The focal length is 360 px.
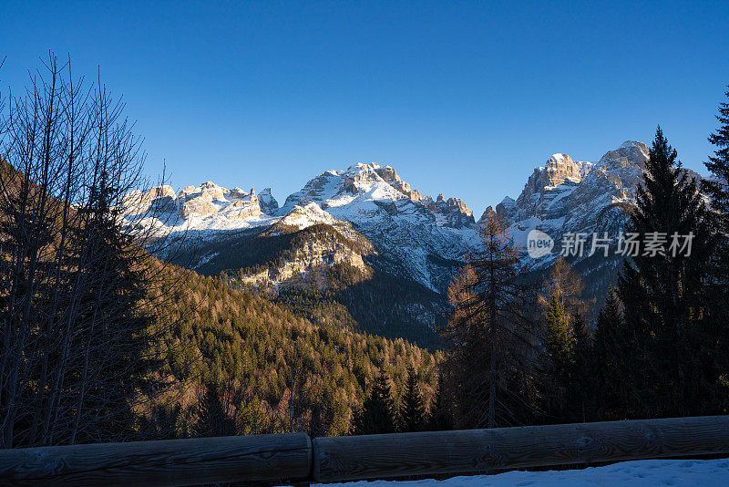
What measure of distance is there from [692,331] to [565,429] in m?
13.1

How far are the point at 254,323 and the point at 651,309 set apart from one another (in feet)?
232

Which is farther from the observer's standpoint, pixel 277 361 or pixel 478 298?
pixel 277 361

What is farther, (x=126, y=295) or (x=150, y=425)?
(x=150, y=425)

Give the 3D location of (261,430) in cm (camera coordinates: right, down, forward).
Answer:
(-1165, 2110, 4078)

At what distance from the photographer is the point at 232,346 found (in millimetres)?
63469

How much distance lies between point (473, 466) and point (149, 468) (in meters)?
2.54

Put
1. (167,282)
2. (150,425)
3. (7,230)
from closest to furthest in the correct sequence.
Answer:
1. (7,230)
2. (167,282)
3. (150,425)

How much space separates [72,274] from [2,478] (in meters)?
3.83

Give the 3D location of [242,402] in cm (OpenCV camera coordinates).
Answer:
(-1398, 1828, 4159)

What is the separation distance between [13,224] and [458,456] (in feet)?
22.0

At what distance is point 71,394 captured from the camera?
595 cm

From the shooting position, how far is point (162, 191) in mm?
6875

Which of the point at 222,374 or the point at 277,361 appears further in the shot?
the point at 277,361

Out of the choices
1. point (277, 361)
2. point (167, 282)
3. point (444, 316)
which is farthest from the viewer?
point (277, 361)

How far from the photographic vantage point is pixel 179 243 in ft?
21.4

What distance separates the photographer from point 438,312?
16.7 meters

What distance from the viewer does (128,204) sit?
632 centimetres

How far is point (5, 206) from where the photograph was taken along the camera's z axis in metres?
5.06

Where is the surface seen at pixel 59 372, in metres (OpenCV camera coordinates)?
(-4.57, 1.93, 5.43)

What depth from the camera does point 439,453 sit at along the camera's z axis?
119 inches

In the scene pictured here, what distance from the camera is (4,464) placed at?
94.1 inches

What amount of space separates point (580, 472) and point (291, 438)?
3.70 m
